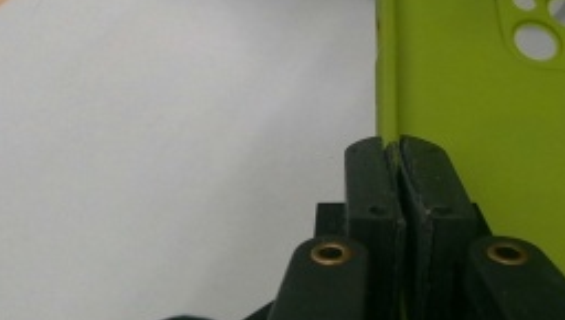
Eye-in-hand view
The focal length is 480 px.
Query: For pixel (250, 34) and pixel (385, 303), which is farther from the camera?
Result: Pixel (250, 34)
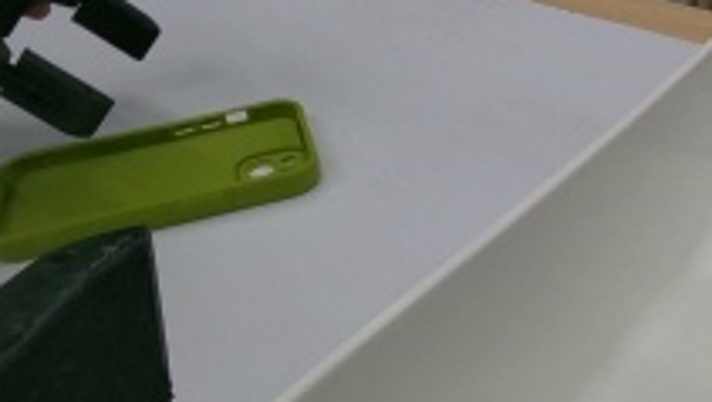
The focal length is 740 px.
Query: For pixel (436, 126) and pixel (42, 386), which is farther from the camera?
Result: Pixel (436, 126)
